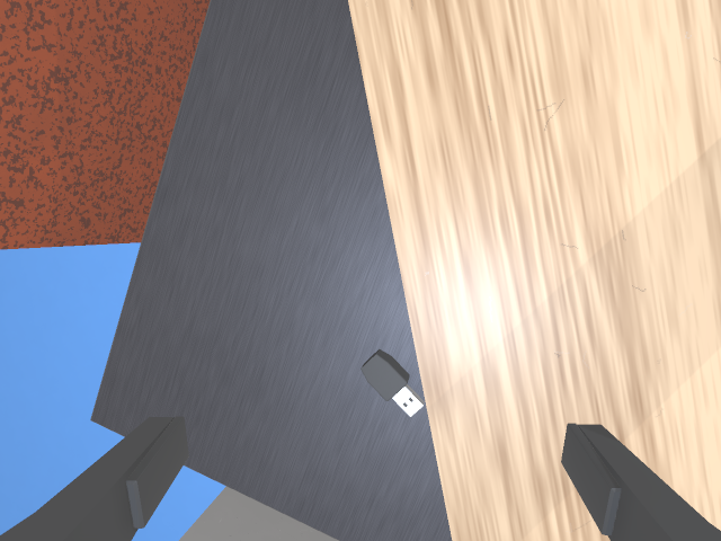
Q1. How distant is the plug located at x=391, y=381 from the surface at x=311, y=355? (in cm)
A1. 4.2 centimetres.

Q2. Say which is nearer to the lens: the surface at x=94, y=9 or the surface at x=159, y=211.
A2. The surface at x=159, y=211.

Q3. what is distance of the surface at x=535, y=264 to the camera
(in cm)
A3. 17.6 centimetres.

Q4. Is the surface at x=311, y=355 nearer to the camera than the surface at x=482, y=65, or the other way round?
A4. The surface at x=482, y=65.

